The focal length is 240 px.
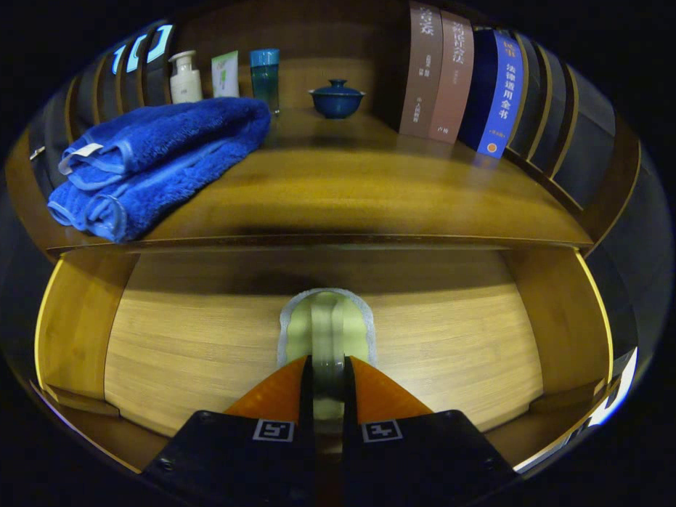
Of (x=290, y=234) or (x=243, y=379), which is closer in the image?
(x=290, y=234)

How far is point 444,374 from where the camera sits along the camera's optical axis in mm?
167

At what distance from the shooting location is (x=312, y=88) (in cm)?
30.5

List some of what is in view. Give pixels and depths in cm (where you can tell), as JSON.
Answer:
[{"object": "pale green cloth", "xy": [327, 325]}, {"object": "open drawer", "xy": [189, 343], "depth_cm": 17.1}, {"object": "countertop", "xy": [356, 191], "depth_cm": 14.2}, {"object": "warmly lit wooden cabinet", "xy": [312, 191], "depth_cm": 14.0}]

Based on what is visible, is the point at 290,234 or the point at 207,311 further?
the point at 207,311

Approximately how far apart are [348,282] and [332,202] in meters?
0.113

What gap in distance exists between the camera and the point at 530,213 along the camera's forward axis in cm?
14.8

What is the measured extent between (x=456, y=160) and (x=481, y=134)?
8.5 cm

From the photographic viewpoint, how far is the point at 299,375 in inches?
4.07

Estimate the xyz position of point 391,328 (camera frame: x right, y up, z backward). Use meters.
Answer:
(0.048, -0.075, -0.196)

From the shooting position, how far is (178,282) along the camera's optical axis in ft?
0.698

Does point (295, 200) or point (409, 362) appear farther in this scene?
point (409, 362)

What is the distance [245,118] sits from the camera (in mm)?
164

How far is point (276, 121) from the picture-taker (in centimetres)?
26.4

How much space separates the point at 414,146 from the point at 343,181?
124 millimetres

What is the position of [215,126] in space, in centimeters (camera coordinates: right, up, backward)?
(-8.9, 11.0, -13.5)

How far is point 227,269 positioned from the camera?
226mm

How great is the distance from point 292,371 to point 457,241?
0.119m
